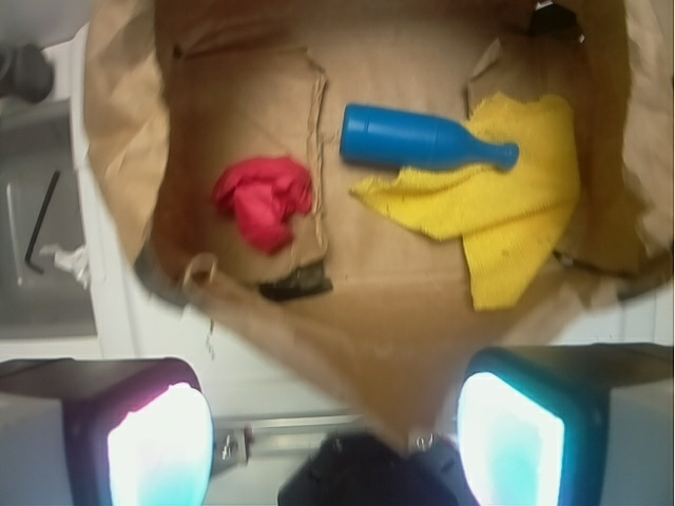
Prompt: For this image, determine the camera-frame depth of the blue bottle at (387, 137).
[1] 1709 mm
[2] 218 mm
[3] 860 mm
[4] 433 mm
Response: [2]

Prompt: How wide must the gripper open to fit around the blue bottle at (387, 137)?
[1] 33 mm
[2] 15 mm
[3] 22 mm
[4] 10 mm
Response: [1]

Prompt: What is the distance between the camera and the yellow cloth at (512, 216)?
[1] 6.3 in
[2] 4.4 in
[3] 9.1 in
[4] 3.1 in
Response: [3]

